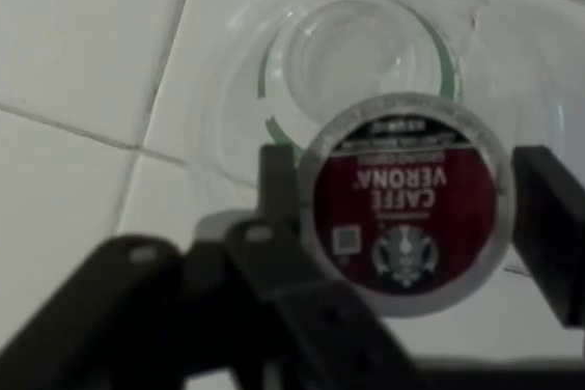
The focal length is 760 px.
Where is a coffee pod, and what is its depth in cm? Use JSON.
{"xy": [402, 204], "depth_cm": 17.0}
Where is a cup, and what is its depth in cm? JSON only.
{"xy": [349, 45], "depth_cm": 30.1}
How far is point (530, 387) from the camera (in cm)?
9.3
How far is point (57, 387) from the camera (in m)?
0.090
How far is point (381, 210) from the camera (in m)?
0.171
